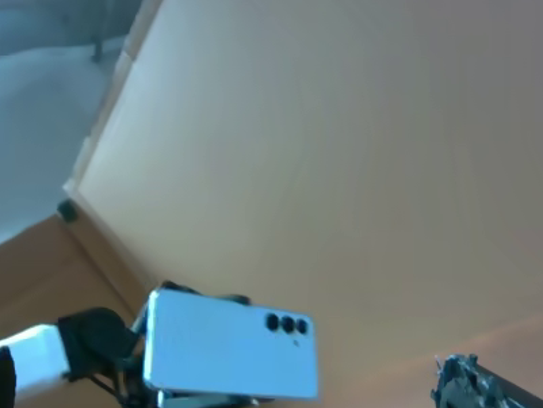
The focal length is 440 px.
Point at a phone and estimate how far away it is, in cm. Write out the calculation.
Location: (233, 349)
Endpoints: (229, 394), (236, 303)
Apparent span = sqrt((236 - 229)^2 + (394 - 303)^2) = 91 px
Physical span ≈ 6.7 cm
Distance from the camera = focal length * physical span / apparent span = 440 * 6.7 / 91 = 32.4 cm
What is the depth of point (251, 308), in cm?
35.3
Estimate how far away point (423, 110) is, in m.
0.59
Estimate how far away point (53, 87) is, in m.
3.66
